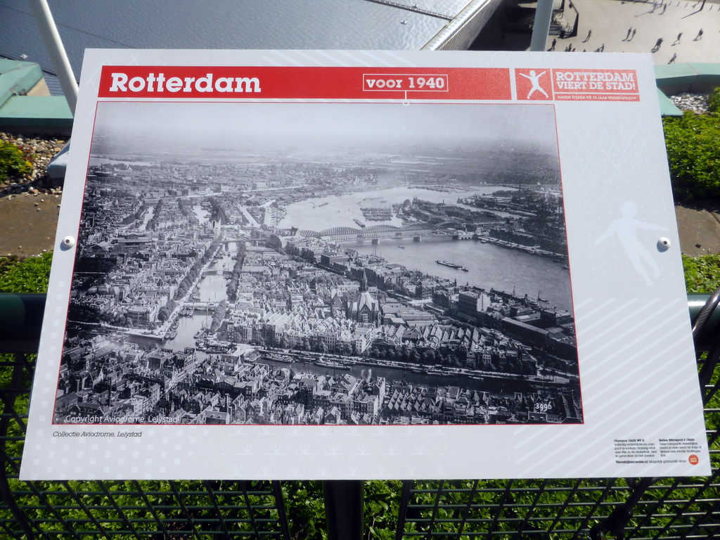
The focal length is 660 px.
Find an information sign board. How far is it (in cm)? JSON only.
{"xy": [368, 272], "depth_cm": 60.8}
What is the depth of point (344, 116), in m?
0.646
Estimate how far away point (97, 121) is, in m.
0.640
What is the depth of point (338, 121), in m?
0.645
